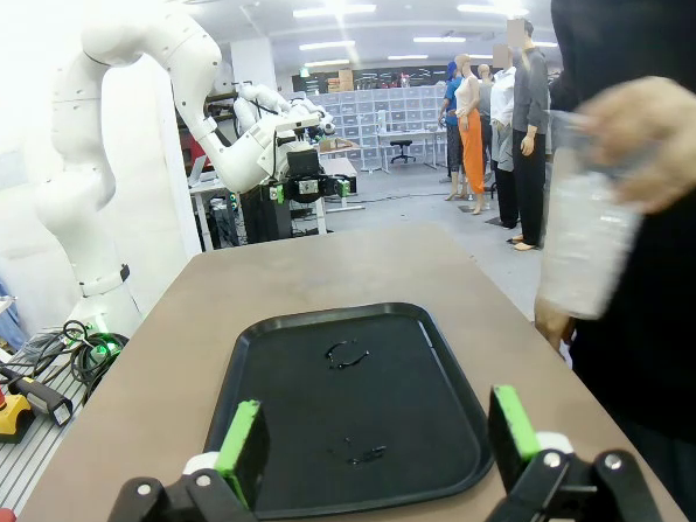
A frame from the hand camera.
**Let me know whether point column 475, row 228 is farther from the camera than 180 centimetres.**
Yep

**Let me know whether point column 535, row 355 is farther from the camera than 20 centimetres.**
Yep

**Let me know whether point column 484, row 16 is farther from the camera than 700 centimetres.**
Nope

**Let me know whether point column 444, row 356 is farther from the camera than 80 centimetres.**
Nope

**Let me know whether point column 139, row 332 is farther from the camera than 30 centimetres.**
Yep

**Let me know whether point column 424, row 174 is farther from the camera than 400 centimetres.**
Yep

